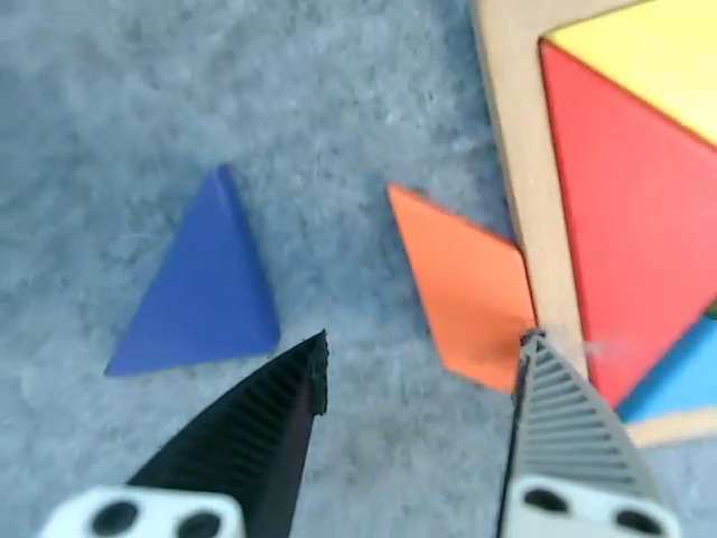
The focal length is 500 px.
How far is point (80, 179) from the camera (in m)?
0.114
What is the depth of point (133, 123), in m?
0.109
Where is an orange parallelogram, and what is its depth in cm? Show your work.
Pixel: (468, 274)
Edge pixels: (420, 297), (523, 265)
Size in pixels = √((523 - 420)² + (297 - 265)²) = 108 px
True size ≈ 2.4 cm
Depth = focal length × true size / size in pixels = 500 × 2.4 / 108 = 11.1 cm
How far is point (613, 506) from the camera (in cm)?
7.3
